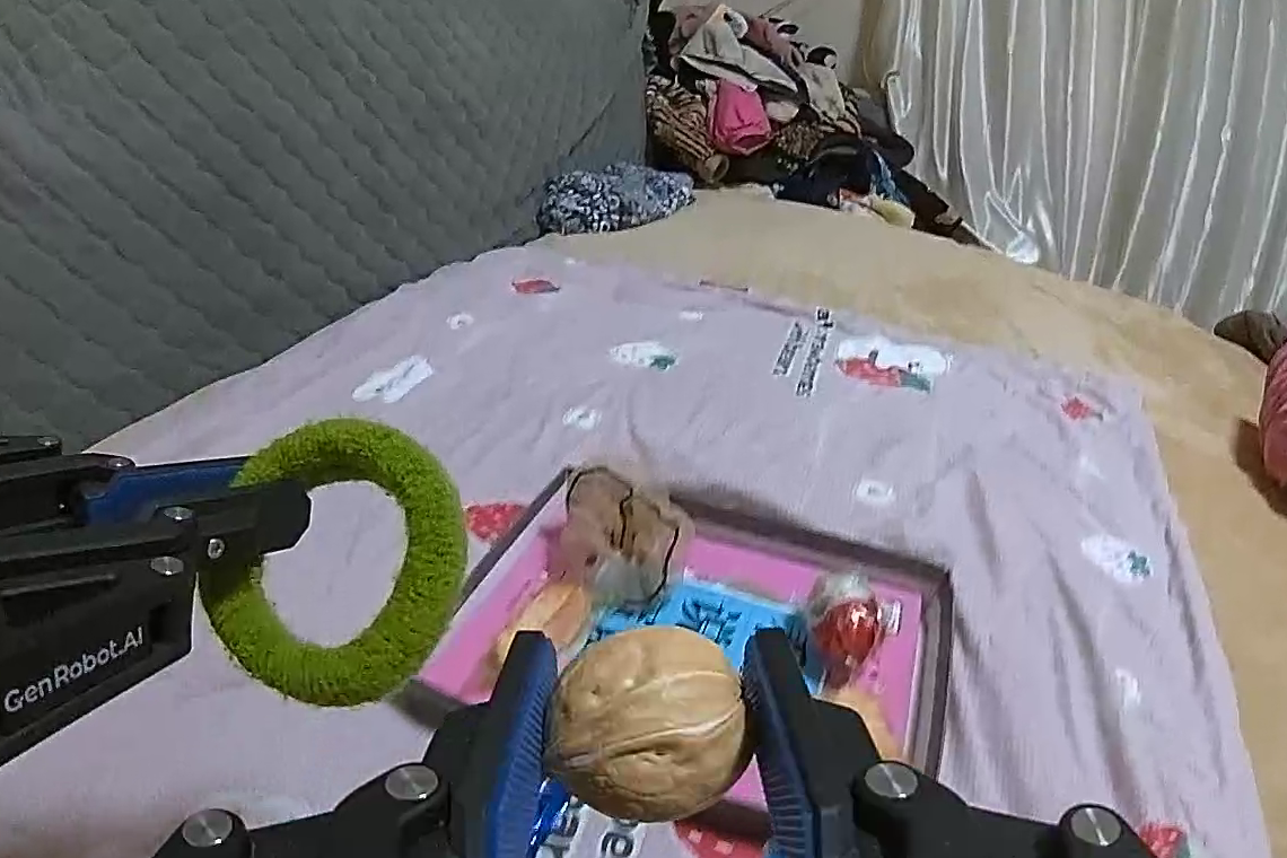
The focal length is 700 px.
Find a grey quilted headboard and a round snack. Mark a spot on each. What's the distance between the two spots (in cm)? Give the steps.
Grey quilted headboard: at (243, 127), depth: about 65.2 cm
Round snack: at (645, 718), depth: about 9.7 cm
Offset across the image: about 66.8 cm
Depth offset = 65.2 - 9.7 = 55.5 cm
Straight-line distance = sqrt(offset across the image^2 + depth offset^2) = sqrt(66.8^2 + 55.5^2) = 86.8 cm
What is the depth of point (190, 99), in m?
0.57
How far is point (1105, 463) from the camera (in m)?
0.64
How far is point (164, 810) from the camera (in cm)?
27.5
